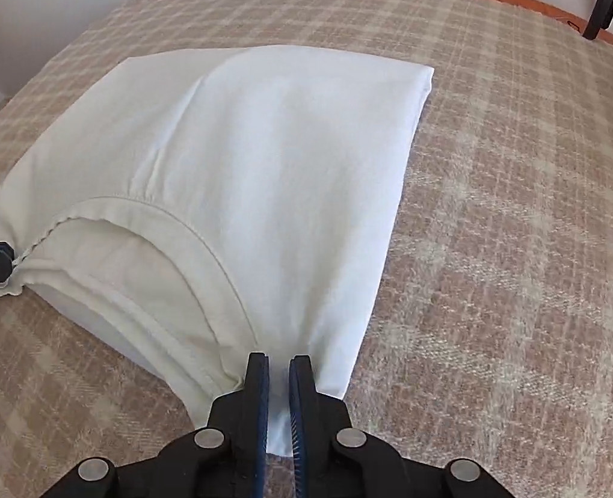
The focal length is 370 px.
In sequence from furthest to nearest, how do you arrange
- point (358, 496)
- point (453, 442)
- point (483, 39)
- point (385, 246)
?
1. point (483, 39)
2. point (385, 246)
3. point (453, 442)
4. point (358, 496)

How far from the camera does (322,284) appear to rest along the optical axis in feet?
0.425

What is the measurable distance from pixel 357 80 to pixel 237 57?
2.88 inches

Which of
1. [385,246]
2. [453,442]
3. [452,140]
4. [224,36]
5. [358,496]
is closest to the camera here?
[358,496]

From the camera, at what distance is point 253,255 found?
13.8cm

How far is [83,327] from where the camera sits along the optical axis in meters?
0.151

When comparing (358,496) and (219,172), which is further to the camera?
(219,172)

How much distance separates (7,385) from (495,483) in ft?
0.708

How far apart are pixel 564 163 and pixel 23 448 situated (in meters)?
0.322

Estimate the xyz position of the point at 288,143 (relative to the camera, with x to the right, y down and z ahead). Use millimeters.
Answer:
(-7, -46, 157)

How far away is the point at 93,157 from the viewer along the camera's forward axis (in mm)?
182

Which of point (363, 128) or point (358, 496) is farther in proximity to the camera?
point (363, 128)

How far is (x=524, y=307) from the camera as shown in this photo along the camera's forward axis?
5.27 inches

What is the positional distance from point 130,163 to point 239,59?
0.286 feet

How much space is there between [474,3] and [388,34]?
14.2cm

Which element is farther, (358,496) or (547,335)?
(547,335)

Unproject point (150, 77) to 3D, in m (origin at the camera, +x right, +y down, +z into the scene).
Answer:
(-0.105, -0.121, 0.223)

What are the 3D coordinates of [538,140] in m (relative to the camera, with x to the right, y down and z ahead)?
(0.138, -0.066, 0.182)

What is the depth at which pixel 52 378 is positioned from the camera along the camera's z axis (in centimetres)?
14.0

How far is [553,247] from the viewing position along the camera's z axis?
0.477 ft

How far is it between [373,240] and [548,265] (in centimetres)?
8.5

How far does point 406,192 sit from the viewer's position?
17.1 cm

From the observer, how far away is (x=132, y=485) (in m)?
0.059
